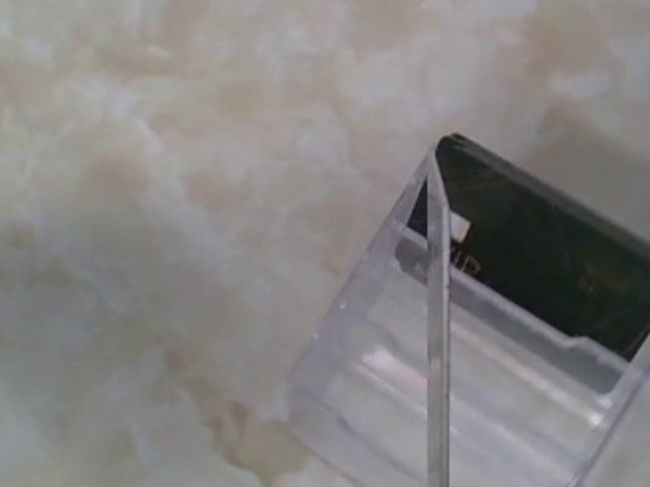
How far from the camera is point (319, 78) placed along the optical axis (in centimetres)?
36.3

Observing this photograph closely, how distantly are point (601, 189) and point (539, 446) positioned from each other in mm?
110

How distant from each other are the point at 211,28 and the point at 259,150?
7.0 centimetres

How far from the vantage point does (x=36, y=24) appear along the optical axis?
40.5 cm

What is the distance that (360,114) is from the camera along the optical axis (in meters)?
0.35

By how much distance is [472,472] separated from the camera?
293 mm

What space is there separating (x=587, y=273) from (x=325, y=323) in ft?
0.38

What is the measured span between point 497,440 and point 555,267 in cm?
8.0

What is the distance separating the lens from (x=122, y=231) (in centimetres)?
36.0

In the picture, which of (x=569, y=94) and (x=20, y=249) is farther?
(x=20, y=249)

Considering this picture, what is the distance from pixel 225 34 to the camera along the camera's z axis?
1.249 ft

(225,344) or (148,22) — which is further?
(148,22)

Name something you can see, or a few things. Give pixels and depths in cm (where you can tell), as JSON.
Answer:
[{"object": "clear plastic stand", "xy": [487, 350]}, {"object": "credit card", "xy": [551, 247], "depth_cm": 25.4}]

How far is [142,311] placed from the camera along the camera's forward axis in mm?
346

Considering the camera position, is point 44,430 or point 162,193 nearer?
point 44,430

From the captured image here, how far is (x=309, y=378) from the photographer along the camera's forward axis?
321 mm

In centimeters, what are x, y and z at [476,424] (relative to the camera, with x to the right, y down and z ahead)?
(5.9, 7.0, 29.9)

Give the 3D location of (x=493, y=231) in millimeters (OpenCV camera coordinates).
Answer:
(58, -4, 263)
